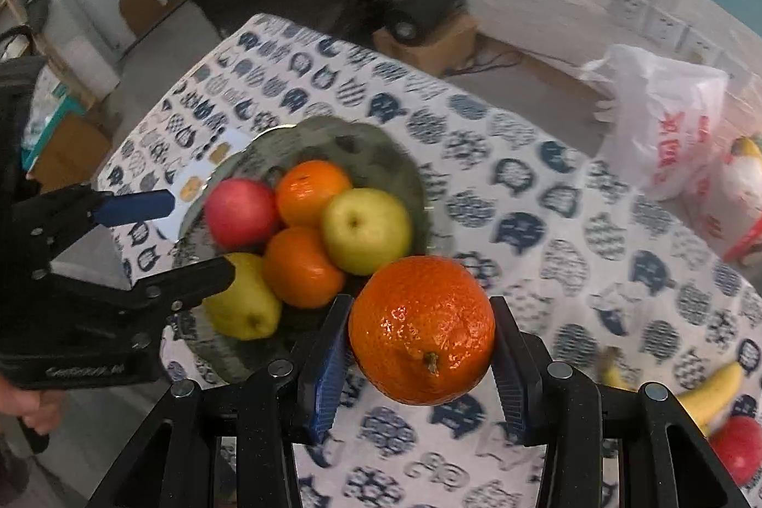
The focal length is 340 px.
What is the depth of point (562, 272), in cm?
23.7
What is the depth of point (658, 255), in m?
0.234
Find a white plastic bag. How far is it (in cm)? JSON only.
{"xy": [667, 102], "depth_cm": 46.6}
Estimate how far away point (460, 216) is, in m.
0.284
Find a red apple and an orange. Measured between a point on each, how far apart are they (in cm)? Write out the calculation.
Red apple: at (240, 206), depth ≈ 25.5 cm
Orange: at (420, 321), depth ≈ 8.9 cm
Offset in the image plane ≈ 15.5 cm
Depth offset = 25.5 − 8.9 = 16.6 cm
Distance = √(offset in the image plane² + depth offset²) = √(15.5² + 16.6²) = 22.7 cm
